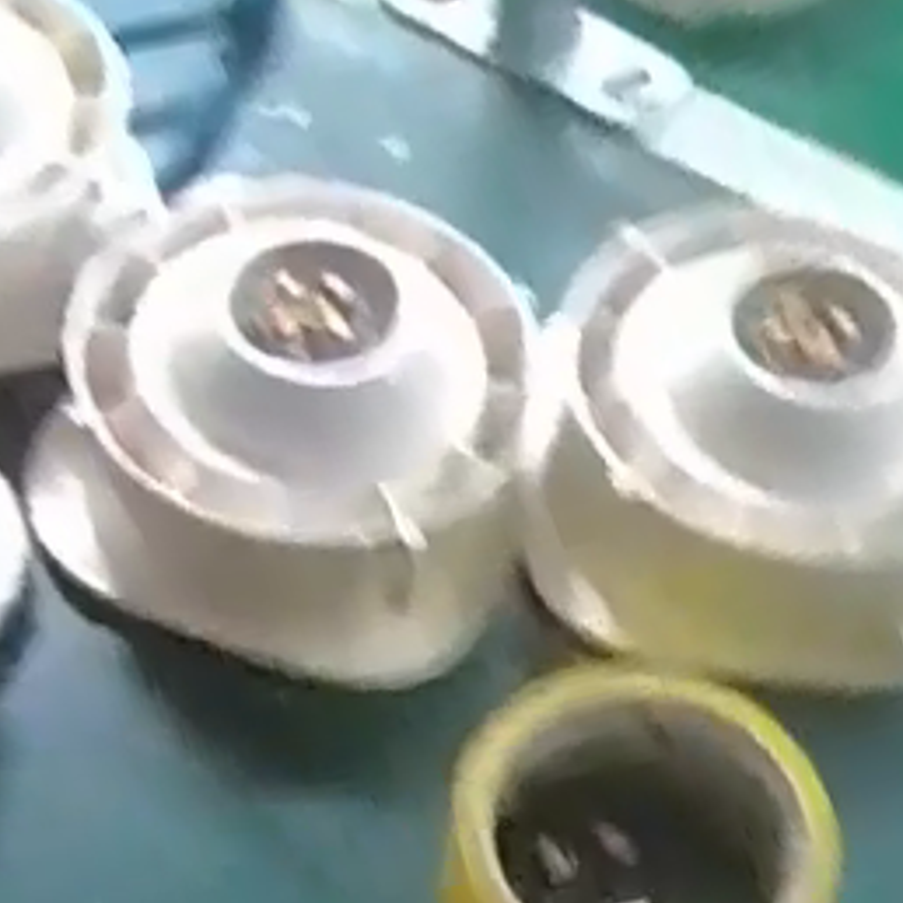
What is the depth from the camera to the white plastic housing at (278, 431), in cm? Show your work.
Edge pixels: (33, 438), (522, 438)
Physical size across the view ≈ 14.3 cm
Size in pixels = 522 - 33 = 489 px
Focal length ≈ 1950 px
Distance from the camera = focal length × physical size / size in pixels = 1950 × 14.3 / 489 = 57.0 cm
